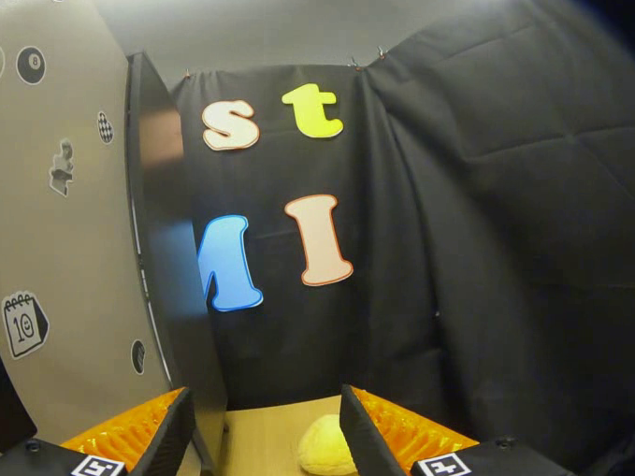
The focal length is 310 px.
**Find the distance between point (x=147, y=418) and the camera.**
3.4 in

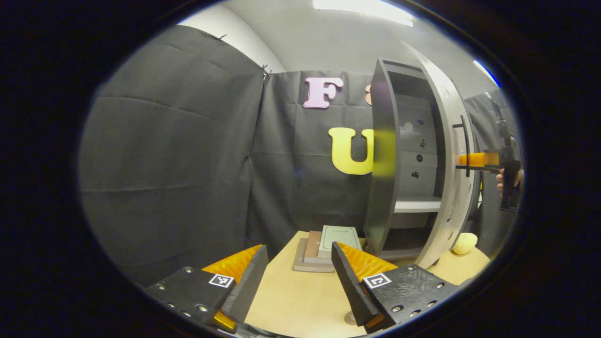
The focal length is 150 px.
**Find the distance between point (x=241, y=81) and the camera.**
31.6 in

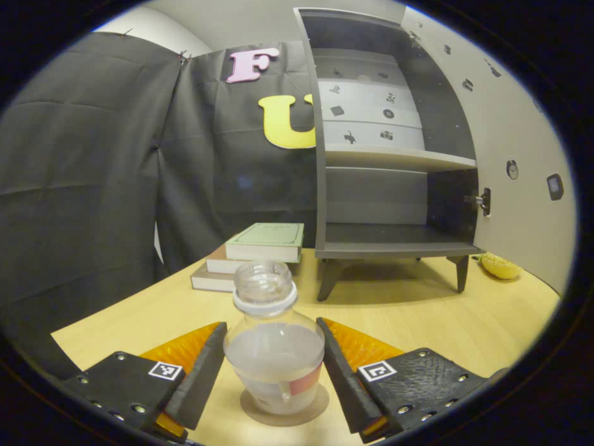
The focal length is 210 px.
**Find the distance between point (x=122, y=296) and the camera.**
22.6 in

